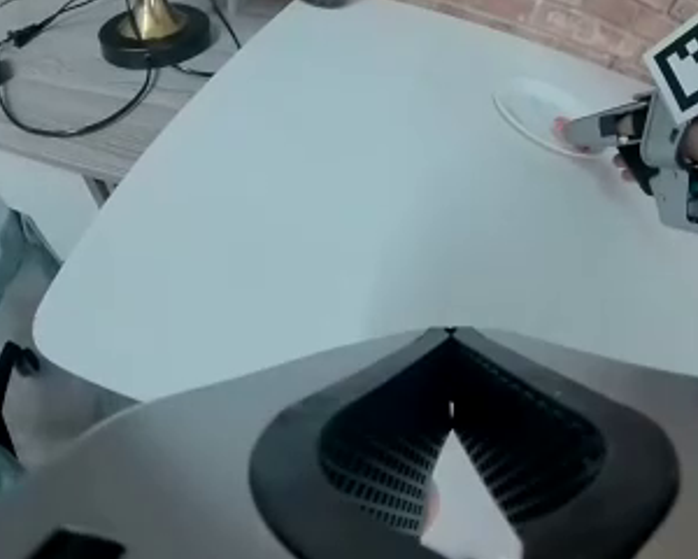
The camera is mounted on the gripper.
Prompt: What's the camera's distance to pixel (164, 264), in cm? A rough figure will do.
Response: about 21 cm

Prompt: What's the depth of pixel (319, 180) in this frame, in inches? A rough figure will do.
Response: about 10 in

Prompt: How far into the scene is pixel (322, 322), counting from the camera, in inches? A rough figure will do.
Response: about 8 in

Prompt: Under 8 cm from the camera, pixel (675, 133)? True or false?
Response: false

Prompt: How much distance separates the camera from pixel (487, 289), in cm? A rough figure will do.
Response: about 22 cm

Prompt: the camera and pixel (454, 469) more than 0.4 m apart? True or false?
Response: false

